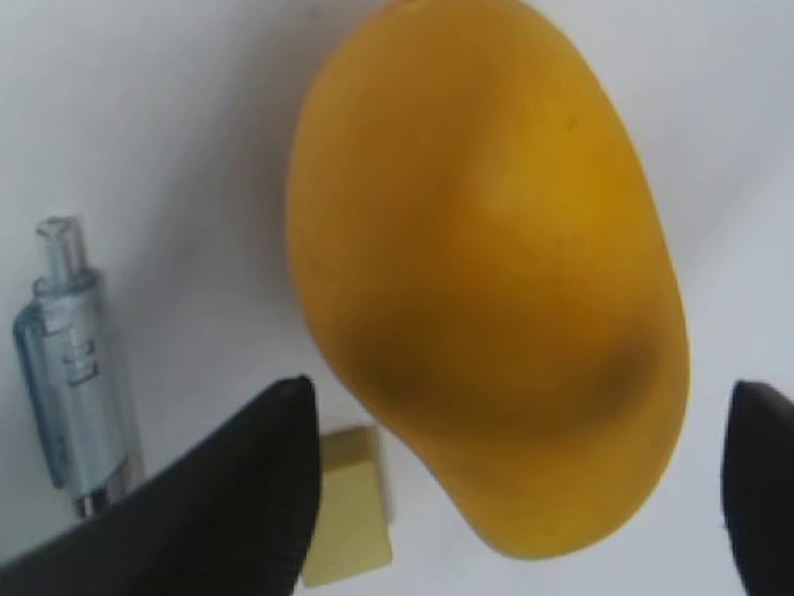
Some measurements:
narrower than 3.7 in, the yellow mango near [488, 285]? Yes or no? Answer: yes
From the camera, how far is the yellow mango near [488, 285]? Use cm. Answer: Roughly 11.2 cm.
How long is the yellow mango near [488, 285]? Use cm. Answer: 10.1 cm.
